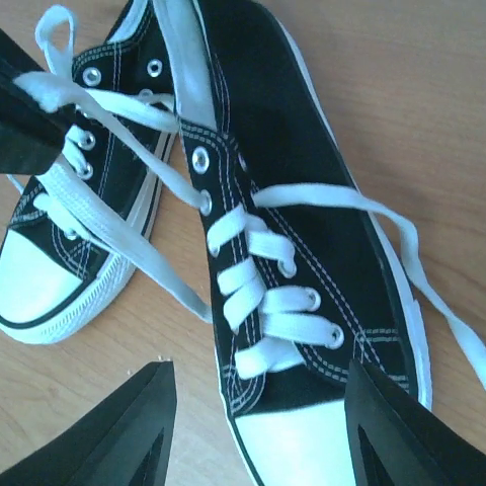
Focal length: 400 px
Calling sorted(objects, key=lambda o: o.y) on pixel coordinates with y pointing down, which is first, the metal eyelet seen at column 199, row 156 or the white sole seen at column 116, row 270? the metal eyelet
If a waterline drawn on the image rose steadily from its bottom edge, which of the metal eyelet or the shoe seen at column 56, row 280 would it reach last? the metal eyelet
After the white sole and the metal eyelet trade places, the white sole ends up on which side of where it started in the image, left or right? right
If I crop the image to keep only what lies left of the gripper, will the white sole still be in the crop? yes
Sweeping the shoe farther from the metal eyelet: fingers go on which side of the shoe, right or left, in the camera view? right
